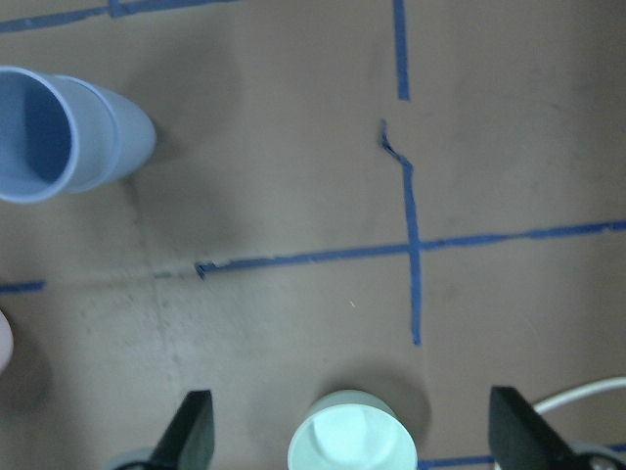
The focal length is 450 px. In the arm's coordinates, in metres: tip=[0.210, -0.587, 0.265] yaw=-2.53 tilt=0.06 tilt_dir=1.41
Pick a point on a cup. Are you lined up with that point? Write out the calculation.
Cup: at (350, 431)
Going straight down, the gripper lands at: (341, 257)
Gap right in the picture ~ 0.008 m
Gap up in the picture ~ -0.182 m
Picture right, in the arm's axes = (cos(yaw), sin(yaw)) = (cos(-2.53), sin(-2.53)) = (-0.819, -0.574)
Picture up, in the arm's axes = (-sin(yaw), cos(yaw)) = (0.574, -0.819)
Move = gap right * picture right + gap up * picture up = 0.008 * (-0.819, -0.574) + (-0.182) * (0.574, -0.819) = (-0.111, 0.144) m
Goal = tip + move = (0.210, -0.587) + (-0.111, 0.144) = (0.099, -0.443) m
Distance to move = sqrt((-0.111)**2 + 0.144**2) = 0.182 m
Lined up (within 0.02 m)? 0.182 >= 0.02, so no
